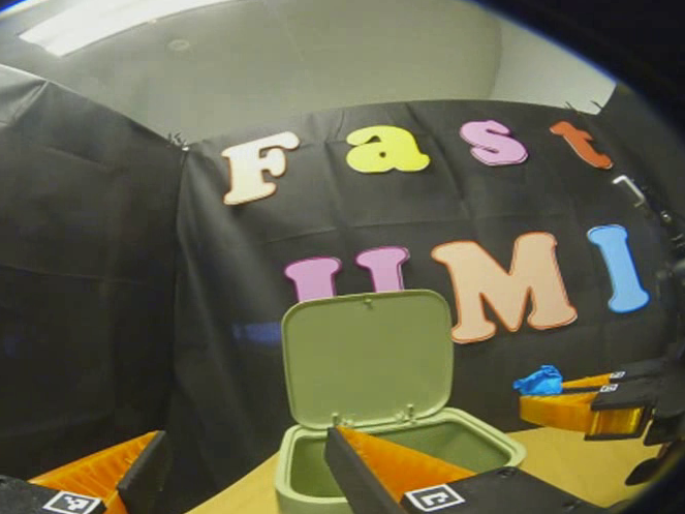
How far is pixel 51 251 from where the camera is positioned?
17.79 inches

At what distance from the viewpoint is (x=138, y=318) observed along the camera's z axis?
678 millimetres

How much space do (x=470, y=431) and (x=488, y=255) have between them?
554mm

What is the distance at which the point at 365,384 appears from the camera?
0.347 meters

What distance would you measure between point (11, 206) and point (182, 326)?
613 millimetres

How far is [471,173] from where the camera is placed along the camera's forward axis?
34.38 inches

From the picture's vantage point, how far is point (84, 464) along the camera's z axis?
6.5 cm

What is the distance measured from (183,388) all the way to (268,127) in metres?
1.059

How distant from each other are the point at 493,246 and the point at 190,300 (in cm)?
85.9

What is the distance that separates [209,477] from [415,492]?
3.509ft

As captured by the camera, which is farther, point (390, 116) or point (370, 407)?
point (390, 116)

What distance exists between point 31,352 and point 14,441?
19.6cm

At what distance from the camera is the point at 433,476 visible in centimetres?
8.7

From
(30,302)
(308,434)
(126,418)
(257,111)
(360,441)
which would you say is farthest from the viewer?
(257,111)

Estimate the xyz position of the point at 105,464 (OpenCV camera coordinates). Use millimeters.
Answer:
(-80, 85, 71)

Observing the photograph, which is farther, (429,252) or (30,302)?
(429,252)

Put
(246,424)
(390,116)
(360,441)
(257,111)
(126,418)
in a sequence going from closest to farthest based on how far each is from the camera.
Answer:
(360,441) → (126,418) → (246,424) → (390,116) → (257,111)

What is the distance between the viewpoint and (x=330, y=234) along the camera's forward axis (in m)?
0.863

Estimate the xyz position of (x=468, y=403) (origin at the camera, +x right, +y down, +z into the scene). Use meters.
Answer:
(0.352, 0.395, 0.719)

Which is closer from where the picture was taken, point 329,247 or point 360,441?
point 360,441

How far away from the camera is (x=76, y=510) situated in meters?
0.035

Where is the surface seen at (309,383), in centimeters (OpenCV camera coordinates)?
(-3.2, 15.8, 33.7)

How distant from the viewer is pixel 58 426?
1.123 ft
